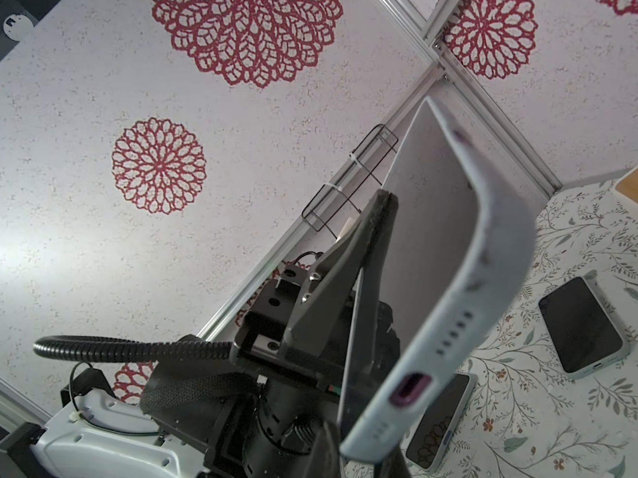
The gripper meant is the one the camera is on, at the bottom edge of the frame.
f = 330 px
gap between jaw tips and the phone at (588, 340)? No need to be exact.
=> 16 inches.
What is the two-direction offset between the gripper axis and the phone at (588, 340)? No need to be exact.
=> 11 inches to the right / 7 inches down.
